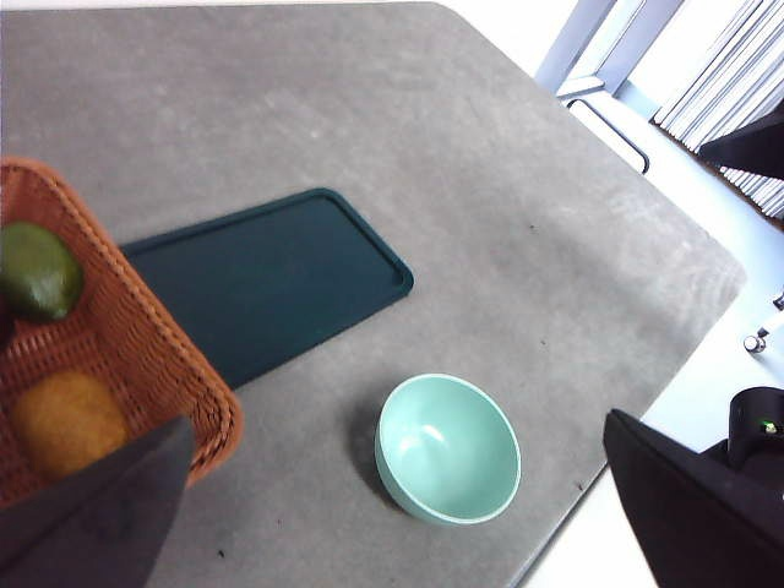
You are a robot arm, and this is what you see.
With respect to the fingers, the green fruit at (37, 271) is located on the left.
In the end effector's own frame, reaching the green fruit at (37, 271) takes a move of 248 mm left, 47 mm down and 255 mm forward.
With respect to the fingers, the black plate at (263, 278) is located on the left.
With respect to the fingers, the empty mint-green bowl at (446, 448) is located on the right.
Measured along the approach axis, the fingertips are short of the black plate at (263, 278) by 388 mm.
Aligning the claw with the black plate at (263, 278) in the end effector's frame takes 130 mm left and 97 mm down.
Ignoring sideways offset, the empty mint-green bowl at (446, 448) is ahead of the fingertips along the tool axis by 293 mm.
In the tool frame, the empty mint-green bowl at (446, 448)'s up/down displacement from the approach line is 218 mm down.
